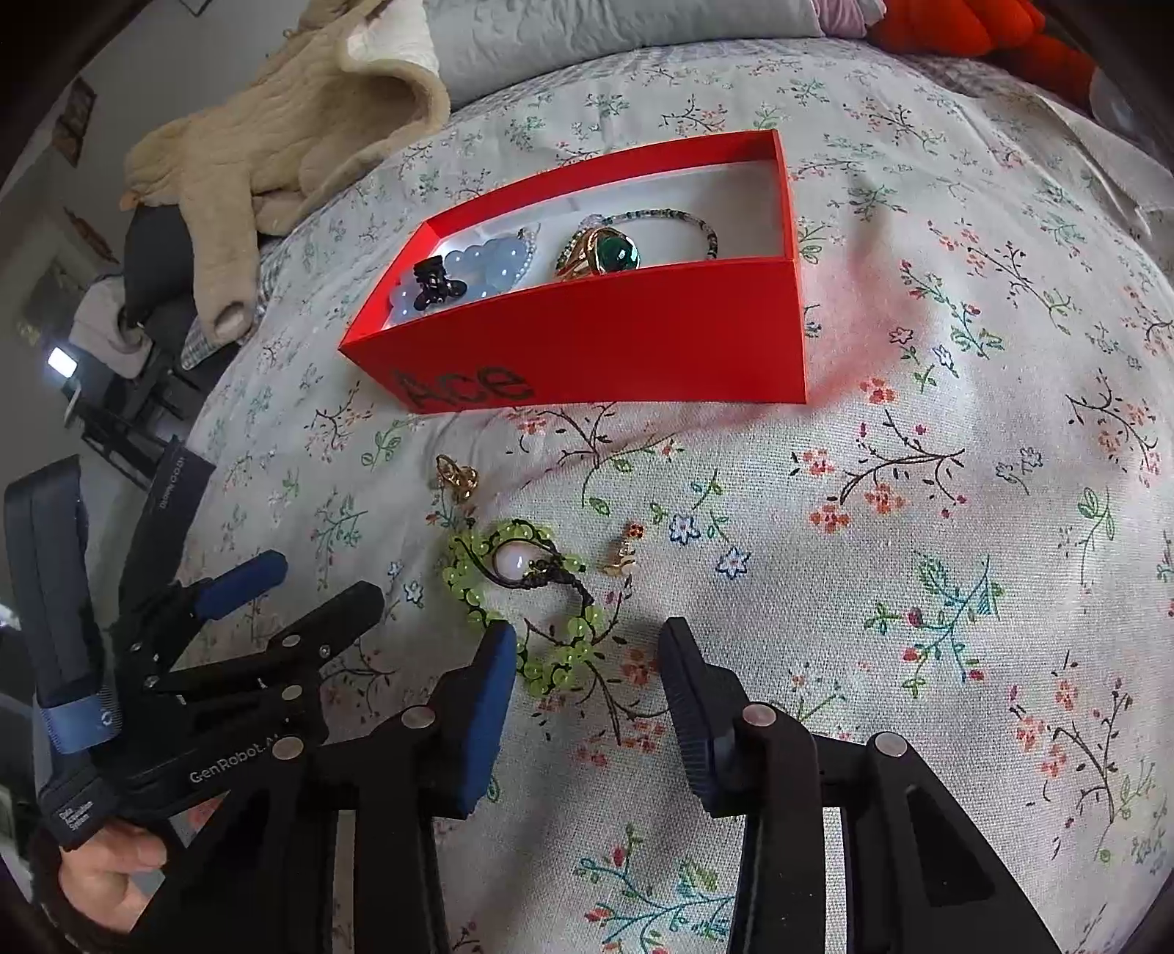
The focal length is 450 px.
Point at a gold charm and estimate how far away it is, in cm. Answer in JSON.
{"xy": [625, 551], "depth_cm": 13.5}
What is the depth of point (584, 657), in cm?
12.6
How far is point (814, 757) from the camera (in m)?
0.063
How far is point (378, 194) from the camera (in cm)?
38.8
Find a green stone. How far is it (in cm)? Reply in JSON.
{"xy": [617, 253], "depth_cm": 12.1}
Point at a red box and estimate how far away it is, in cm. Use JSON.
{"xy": [617, 336], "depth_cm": 12.4}
